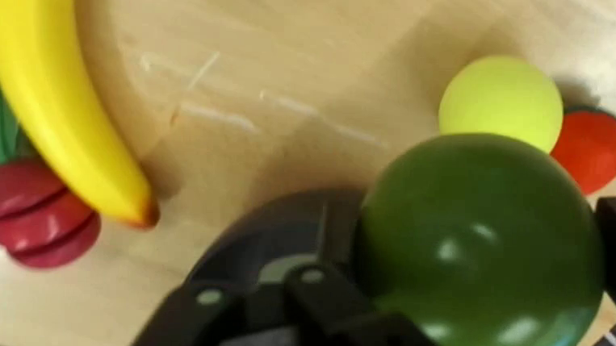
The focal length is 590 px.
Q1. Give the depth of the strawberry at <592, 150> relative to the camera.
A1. 28.8 cm

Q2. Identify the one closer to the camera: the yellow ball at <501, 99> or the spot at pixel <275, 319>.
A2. the spot at pixel <275, 319>

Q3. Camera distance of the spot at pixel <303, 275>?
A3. 11.8 cm

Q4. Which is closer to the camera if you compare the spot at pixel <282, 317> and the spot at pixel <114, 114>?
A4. the spot at pixel <282, 317>

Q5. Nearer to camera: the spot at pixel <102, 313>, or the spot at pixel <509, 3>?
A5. the spot at pixel <509, 3>

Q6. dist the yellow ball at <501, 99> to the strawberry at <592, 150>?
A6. 6.3 cm

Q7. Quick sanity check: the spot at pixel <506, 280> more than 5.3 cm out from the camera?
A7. yes

